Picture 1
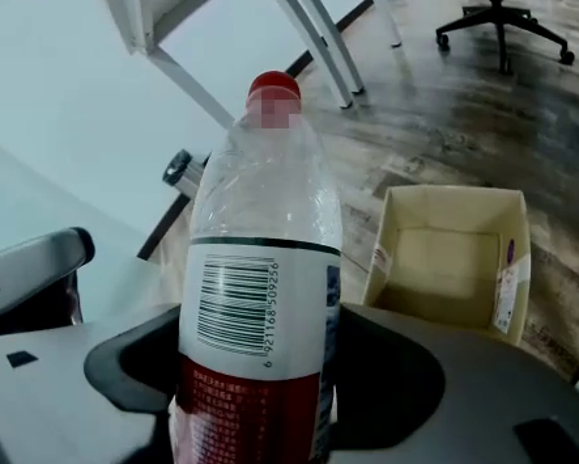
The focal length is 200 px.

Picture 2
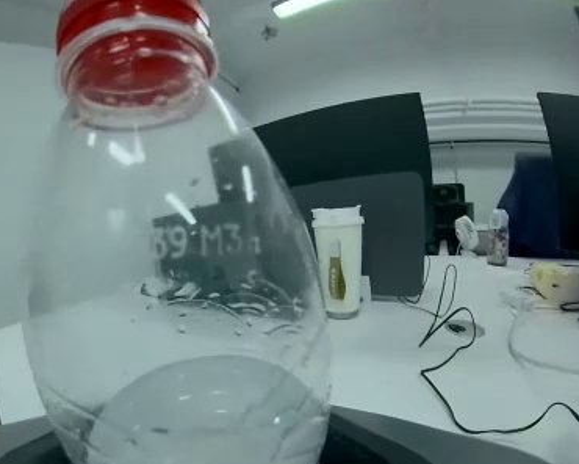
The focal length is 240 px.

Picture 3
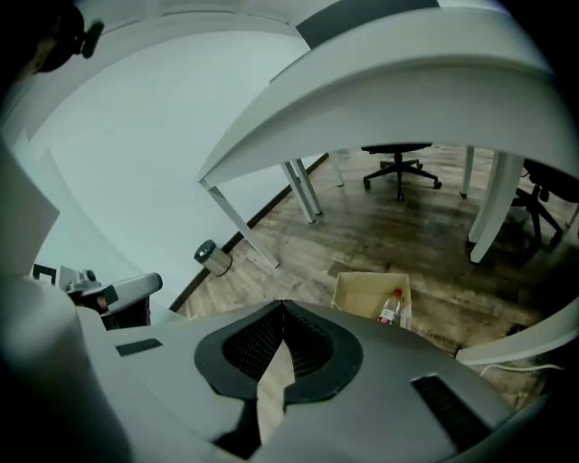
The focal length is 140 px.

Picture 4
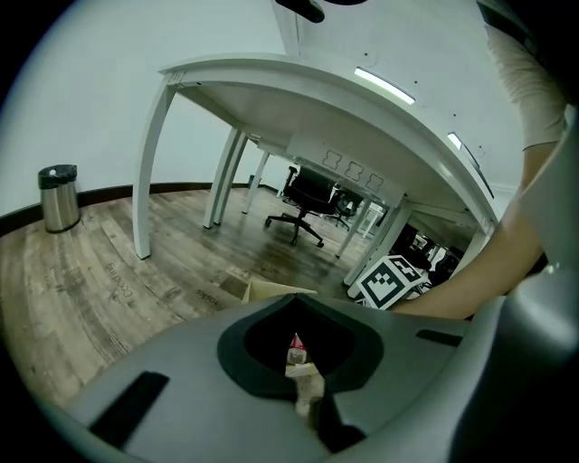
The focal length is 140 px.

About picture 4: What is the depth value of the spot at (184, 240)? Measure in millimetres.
651 mm.
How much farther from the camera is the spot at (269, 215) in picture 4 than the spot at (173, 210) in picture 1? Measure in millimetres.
443 mm.
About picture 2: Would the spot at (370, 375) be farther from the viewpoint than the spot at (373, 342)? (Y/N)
N.
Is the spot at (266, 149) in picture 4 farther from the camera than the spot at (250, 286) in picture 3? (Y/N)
N.
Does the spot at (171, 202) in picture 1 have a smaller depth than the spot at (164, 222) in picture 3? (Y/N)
N.
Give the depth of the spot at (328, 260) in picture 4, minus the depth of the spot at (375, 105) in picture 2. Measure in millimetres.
644 mm.
